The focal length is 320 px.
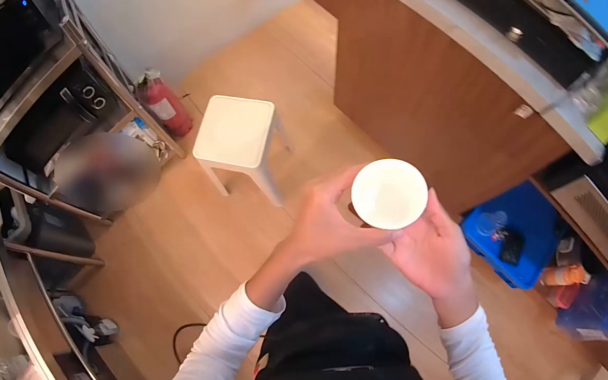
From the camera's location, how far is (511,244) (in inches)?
40.20

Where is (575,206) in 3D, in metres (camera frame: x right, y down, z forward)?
(0.661, 0.070, 0.575)

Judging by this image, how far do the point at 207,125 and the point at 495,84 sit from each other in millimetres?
875

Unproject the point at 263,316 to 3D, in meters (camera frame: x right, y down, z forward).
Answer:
(-0.051, 0.153, 0.361)

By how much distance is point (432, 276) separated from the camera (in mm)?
324

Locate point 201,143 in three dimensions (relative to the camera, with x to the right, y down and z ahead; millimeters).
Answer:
(-349, -148, 1030)

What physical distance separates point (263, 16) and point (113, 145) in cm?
101.3

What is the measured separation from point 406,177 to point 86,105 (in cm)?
110.4

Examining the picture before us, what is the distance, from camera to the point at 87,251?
1.324m

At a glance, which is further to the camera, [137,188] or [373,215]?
[137,188]

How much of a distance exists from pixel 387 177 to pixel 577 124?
1.514 ft

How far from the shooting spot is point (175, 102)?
4.249 feet

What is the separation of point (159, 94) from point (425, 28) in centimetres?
105.9

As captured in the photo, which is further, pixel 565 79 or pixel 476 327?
pixel 565 79

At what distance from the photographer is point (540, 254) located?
1.021 metres

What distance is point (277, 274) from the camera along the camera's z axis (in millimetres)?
343

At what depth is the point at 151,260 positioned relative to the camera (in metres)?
1.393

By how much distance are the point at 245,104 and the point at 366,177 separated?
2.613 ft

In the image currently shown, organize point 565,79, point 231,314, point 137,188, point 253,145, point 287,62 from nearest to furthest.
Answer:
point 231,314, point 565,79, point 253,145, point 137,188, point 287,62

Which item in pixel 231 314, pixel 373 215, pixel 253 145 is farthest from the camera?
pixel 253 145

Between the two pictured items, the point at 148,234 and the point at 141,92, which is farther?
the point at 148,234

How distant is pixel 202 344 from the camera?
36.9 cm

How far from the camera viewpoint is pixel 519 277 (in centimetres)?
98.0
